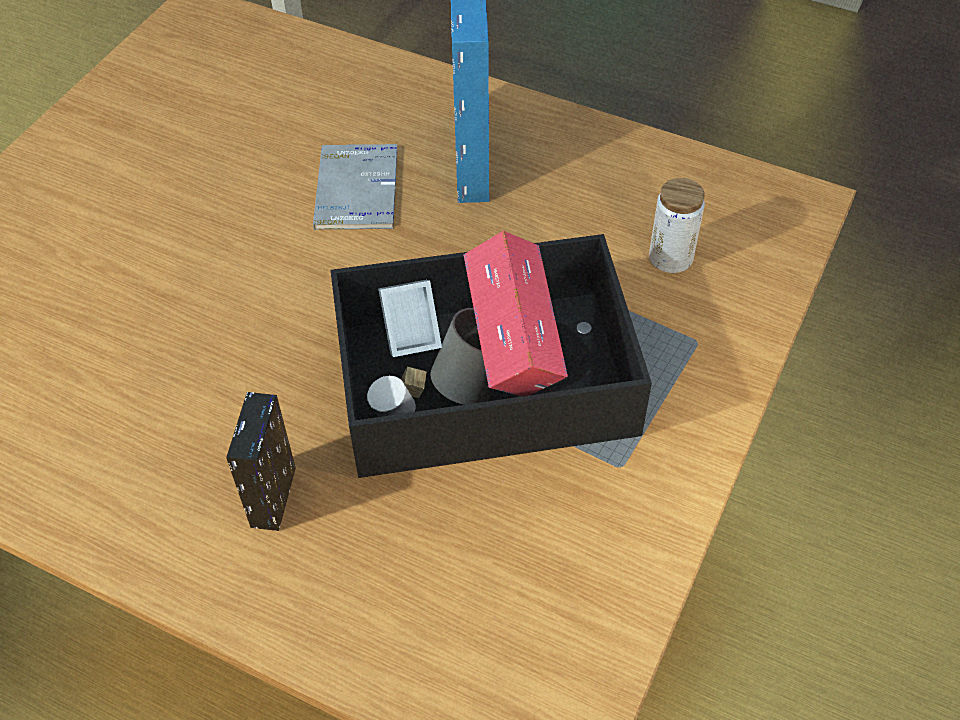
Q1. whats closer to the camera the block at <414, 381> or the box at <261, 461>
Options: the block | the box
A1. the box

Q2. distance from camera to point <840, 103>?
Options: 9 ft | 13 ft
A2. 9 ft

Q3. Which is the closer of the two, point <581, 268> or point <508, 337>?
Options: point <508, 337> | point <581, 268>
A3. point <508, 337>

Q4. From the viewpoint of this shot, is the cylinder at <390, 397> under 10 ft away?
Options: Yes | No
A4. Yes

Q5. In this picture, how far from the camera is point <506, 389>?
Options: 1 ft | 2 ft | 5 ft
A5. 5 ft

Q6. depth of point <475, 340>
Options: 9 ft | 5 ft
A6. 5 ft

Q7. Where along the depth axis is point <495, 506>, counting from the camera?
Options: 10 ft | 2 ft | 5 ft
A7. 5 ft

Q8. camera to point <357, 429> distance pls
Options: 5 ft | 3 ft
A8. 5 ft

